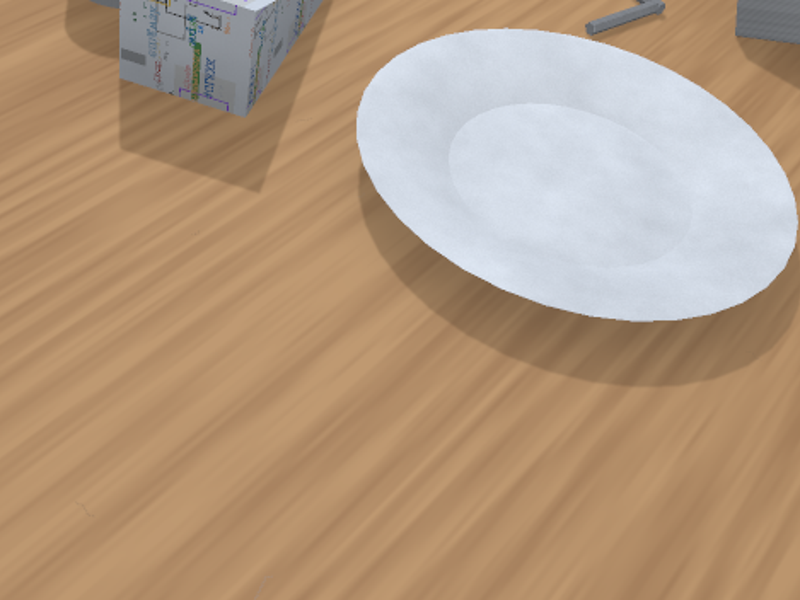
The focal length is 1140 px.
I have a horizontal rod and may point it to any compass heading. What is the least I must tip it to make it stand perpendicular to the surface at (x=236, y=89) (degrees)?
0
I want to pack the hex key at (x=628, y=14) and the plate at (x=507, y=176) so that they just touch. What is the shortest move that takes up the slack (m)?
0.03
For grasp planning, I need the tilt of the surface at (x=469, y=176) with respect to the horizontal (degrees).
0
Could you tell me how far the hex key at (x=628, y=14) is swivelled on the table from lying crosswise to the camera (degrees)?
40
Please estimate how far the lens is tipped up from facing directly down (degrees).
46
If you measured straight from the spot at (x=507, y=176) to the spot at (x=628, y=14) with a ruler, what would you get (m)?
0.16
